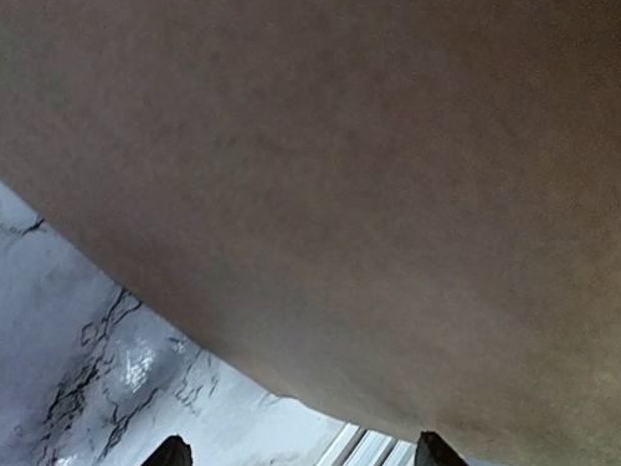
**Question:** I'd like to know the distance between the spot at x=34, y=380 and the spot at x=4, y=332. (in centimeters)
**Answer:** 1.8cm

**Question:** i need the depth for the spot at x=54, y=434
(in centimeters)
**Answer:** 10.6cm

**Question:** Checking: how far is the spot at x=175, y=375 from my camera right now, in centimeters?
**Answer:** 13.5cm

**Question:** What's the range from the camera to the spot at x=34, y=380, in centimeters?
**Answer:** 10.4cm

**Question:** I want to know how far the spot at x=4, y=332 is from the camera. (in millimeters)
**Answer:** 100mm

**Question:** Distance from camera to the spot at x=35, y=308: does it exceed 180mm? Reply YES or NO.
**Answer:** NO

